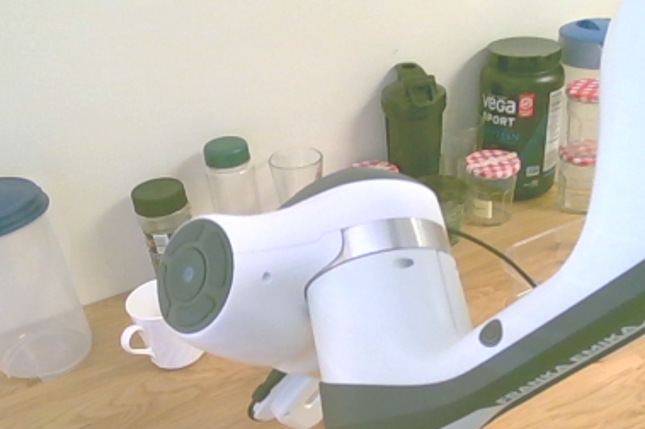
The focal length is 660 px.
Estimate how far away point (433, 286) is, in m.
0.381
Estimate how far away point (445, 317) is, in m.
0.377
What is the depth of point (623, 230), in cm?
27.4
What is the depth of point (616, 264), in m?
0.279
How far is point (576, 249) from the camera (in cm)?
29.5
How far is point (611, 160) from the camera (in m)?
0.274
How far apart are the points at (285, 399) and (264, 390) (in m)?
0.020
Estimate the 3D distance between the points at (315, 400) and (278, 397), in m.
0.040
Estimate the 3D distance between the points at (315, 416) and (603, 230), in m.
0.377
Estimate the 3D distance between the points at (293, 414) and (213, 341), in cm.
18.7
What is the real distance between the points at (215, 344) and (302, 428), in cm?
22.0
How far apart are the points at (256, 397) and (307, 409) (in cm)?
5.6
